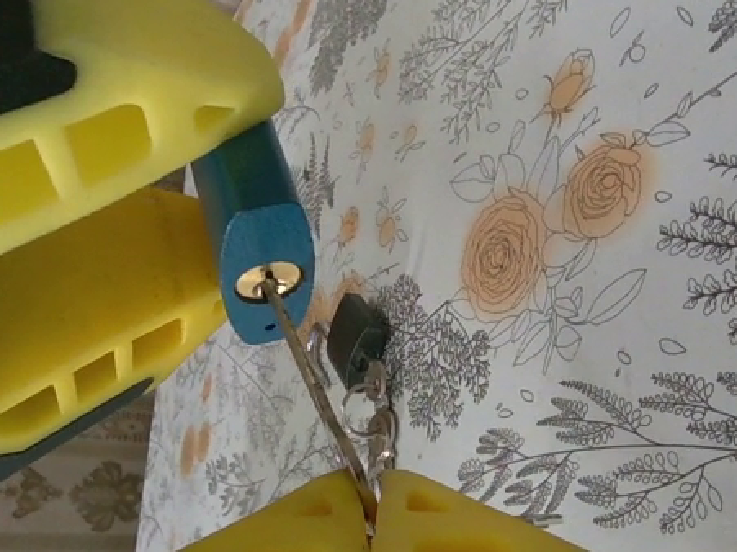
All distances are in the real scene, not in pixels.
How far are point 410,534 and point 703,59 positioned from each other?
0.448 feet

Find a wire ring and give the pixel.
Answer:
[363, 409]

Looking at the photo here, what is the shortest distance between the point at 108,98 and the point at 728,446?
13.1 centimetres

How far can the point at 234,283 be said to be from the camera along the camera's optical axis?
0.096 m

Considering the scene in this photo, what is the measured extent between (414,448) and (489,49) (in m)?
0.147

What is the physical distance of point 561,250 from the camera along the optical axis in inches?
7.16

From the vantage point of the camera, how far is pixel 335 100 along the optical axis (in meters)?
0.356

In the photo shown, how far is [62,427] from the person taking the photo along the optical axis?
0.372 ft

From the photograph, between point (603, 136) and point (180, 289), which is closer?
point (180, 289)

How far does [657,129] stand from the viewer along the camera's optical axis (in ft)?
0.527

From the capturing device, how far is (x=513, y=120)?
21.2 cm

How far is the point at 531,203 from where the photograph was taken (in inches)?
7.76

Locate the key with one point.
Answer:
[317, 387]

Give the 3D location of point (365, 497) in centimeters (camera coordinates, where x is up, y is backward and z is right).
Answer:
(-2.9, -8.3, 0.0)

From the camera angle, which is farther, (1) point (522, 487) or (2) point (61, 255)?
(1) point (522, 487)

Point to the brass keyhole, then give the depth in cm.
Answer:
[267, 281], 9.8 cm

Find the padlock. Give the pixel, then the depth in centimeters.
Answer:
[250,227], 8.8 centimeters

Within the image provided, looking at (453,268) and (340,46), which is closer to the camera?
(453,268)

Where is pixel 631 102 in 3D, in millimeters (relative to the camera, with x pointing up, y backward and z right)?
(47, -170, 70)

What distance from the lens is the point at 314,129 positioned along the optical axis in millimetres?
377

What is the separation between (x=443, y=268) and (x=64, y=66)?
0.177 metres
